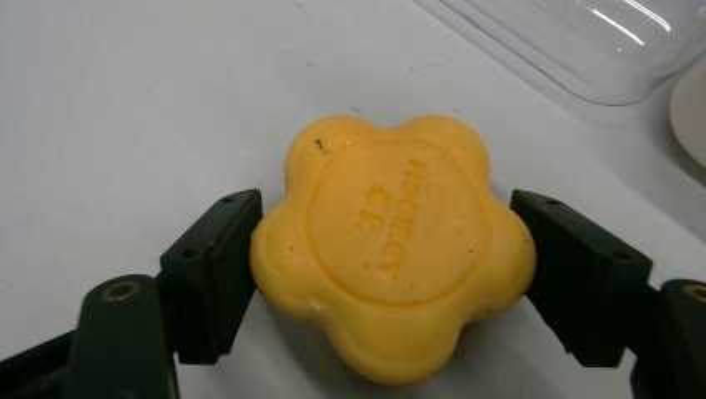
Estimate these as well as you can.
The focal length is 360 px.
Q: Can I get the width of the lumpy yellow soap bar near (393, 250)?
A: 5.8 cm
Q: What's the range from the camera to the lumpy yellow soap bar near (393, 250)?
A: 7.5 cm
